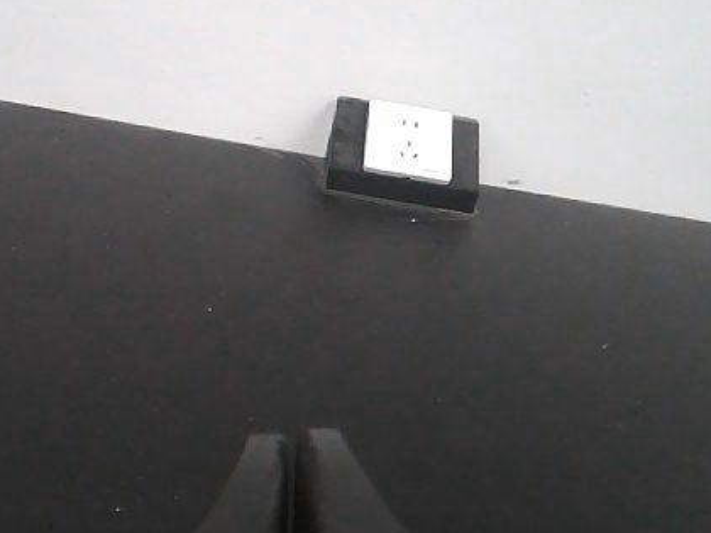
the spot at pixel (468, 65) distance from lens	84 cm
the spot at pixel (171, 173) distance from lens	75 cm
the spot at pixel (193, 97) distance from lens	84 cm
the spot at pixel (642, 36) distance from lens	83 cm
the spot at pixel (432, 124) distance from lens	83 cm
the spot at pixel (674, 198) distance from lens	92 cm
